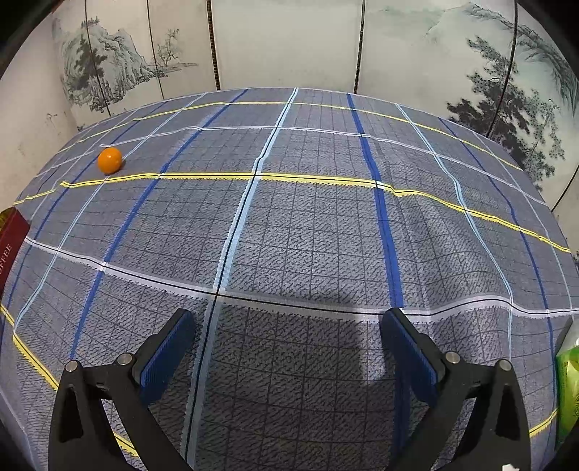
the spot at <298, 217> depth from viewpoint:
15.6 cm
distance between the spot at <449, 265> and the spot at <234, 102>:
39.1 cm
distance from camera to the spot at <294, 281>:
12.6 cm
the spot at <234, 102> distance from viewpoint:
32.5 cm
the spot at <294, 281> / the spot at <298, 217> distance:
5.1 cm
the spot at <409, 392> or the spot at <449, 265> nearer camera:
the spot at <409, 392>
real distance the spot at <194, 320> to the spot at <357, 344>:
8.7 cm
